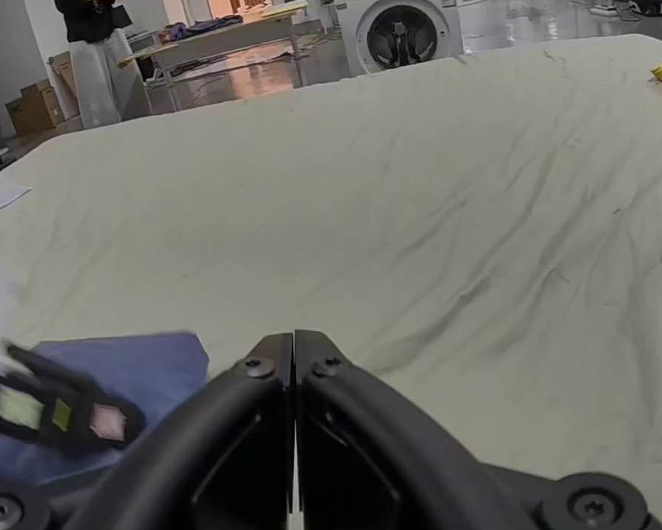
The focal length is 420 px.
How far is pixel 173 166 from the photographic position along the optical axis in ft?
2.543

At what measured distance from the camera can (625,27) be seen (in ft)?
10.226

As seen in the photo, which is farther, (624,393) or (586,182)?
(586,182)

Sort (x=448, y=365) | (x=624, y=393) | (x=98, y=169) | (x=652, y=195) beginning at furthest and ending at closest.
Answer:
(x=98, y=169) > (x=652, y=195) > (x=448, y=365) > (x=624, y=393)

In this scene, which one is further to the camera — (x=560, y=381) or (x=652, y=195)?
(x=652, y=195)

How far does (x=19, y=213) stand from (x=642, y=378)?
102.0cm

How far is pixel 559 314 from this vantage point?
329 mm

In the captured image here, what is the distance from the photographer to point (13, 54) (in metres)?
4.110

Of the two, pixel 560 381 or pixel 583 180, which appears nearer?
pixel 560 381

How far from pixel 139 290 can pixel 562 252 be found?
0.464 meters

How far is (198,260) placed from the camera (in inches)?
20.00

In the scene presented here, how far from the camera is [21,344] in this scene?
42.3cm

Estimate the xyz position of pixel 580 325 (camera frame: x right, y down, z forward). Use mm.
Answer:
(202, 60, 315)

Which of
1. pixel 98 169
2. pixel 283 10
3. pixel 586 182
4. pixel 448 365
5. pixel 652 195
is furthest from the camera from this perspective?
pixel 283 10

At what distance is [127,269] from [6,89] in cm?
626.9

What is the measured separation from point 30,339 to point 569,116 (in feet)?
2.712

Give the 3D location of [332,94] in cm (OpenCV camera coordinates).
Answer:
(0.6, -40.4, 95.4)

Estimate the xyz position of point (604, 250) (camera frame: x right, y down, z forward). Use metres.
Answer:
(0.266, 0.001, 0.365)

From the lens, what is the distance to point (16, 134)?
4.755 m

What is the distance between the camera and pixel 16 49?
4.068 meters

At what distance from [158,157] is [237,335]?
606mm

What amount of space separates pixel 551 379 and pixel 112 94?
2501mm

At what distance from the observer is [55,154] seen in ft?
3.520
